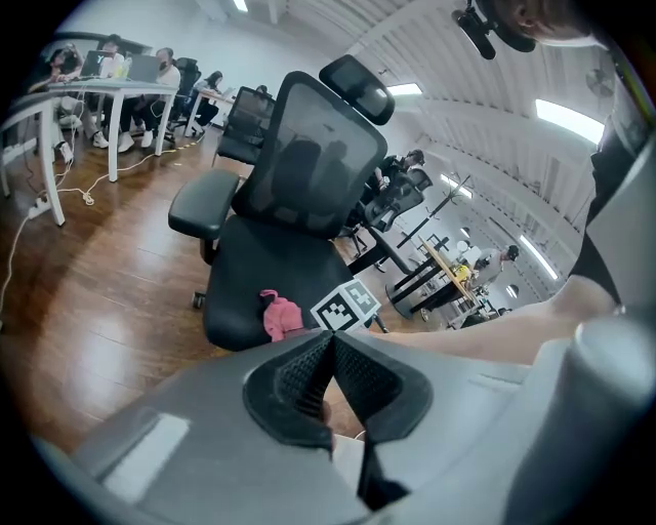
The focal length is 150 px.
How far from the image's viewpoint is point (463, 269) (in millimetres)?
1277

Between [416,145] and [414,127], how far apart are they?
0.50 metres

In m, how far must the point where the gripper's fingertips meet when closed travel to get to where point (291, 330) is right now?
0.23

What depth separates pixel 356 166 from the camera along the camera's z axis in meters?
0.57

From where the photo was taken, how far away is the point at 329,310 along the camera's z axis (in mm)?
226

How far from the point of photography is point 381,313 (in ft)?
4.89

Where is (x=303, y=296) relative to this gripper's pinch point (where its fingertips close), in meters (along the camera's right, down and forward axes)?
(-0.077, 0.048, 0.310)

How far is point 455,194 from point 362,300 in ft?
6.98

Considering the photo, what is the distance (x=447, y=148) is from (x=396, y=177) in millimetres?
3593

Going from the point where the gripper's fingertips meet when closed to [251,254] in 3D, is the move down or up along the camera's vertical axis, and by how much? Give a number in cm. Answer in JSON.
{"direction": "up", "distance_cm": 6.9}

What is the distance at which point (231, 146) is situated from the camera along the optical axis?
38.54 inches

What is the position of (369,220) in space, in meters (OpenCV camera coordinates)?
(0.435, -0.424, 1.613)

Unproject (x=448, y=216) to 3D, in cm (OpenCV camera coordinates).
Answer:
(380.9, -138.9, 415.3)

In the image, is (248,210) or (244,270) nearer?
(244,270)

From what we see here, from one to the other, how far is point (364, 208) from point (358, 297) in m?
1.59

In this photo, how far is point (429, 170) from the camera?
141.27 inches

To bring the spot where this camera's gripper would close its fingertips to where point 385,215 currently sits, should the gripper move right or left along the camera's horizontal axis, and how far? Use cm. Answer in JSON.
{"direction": "right", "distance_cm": 60.5}

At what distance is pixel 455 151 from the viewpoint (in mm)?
2731

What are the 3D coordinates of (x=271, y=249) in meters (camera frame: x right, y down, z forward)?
(-0.184, -0.034, 0.474)

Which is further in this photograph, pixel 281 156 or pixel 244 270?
pixel 281 156

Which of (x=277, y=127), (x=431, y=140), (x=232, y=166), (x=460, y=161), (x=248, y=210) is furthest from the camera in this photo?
(x=431, y=140)

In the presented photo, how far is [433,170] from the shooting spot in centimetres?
351.5

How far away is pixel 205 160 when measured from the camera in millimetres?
1356

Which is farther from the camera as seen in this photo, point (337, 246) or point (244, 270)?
point (337, 246)

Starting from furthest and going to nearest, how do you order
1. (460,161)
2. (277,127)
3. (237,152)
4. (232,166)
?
(460,161) > (232,166) > (237,152) > (277,127)

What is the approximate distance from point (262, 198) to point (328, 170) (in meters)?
0.26

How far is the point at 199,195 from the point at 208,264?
272 millimetres
